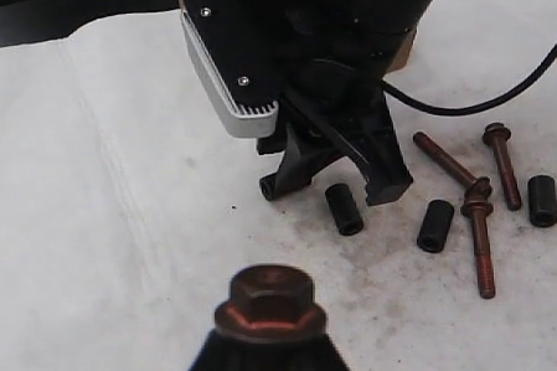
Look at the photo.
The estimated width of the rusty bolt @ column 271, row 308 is 1.7 cm.
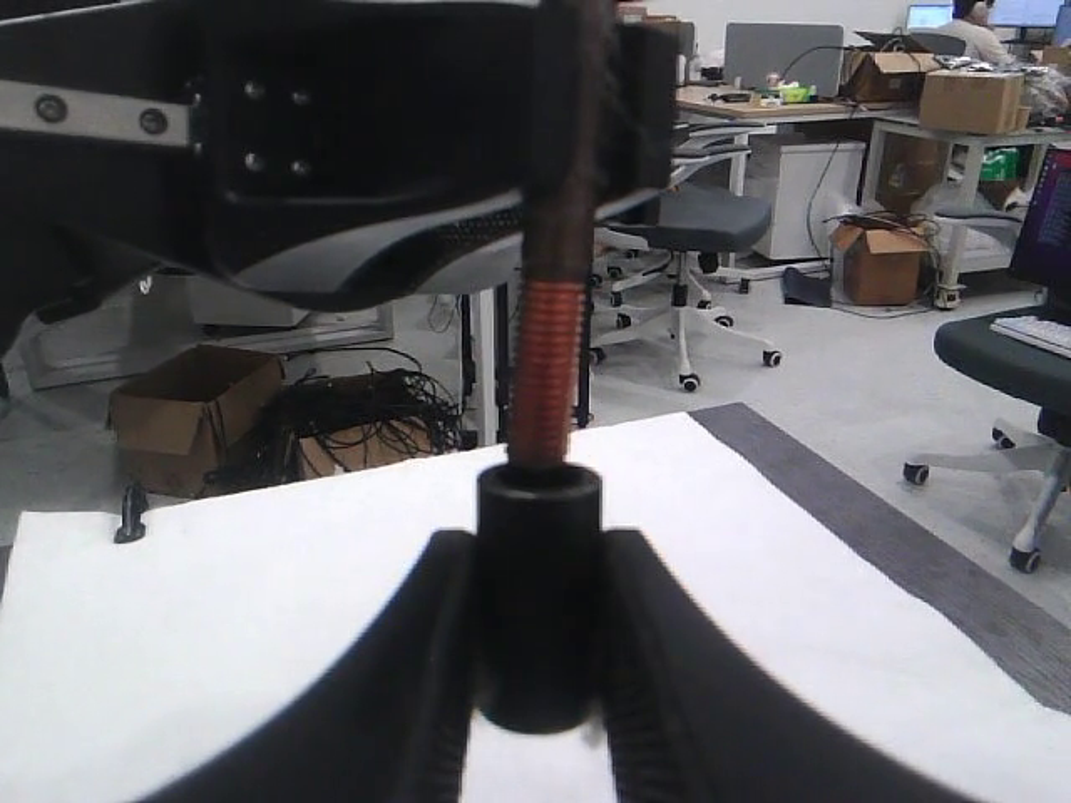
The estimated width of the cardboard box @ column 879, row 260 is 32.4 cm.
